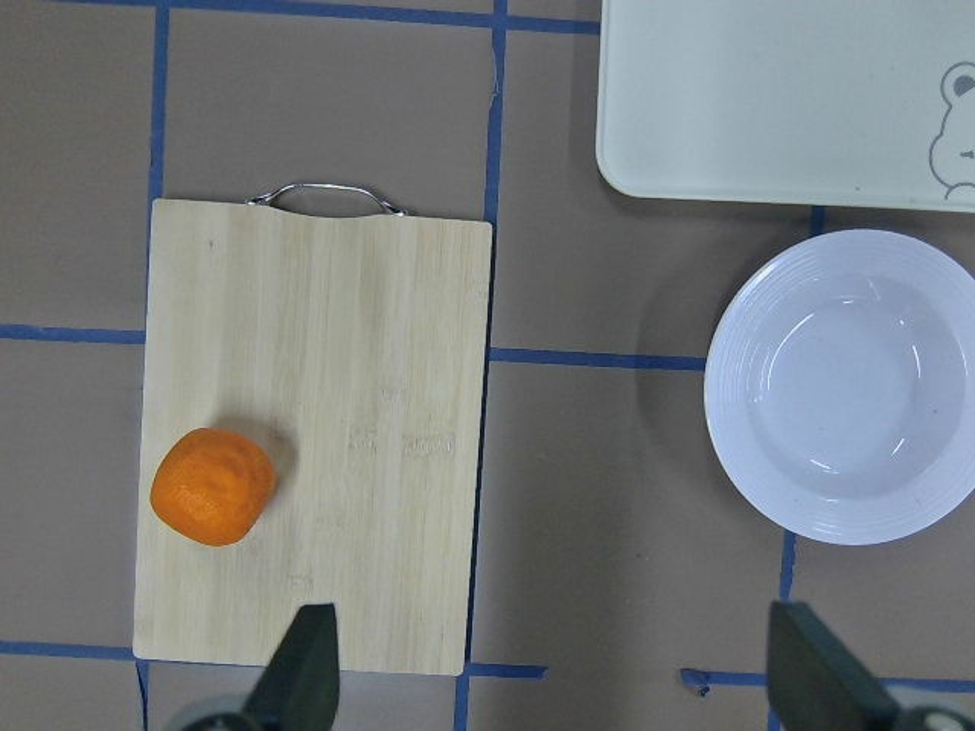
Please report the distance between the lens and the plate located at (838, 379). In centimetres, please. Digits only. 52.3
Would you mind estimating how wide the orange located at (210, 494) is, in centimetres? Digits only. 6.9
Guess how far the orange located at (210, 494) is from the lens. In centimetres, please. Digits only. 44.3
